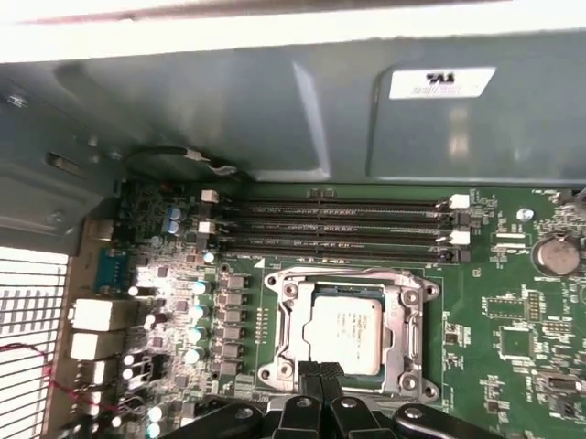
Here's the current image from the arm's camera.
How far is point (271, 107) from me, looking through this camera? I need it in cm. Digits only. 14.7
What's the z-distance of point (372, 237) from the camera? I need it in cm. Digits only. 21.7
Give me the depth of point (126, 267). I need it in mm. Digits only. 244
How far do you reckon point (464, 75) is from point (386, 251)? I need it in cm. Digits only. 12.0
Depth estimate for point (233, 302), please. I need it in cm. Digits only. 22.1
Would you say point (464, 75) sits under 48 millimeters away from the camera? No.
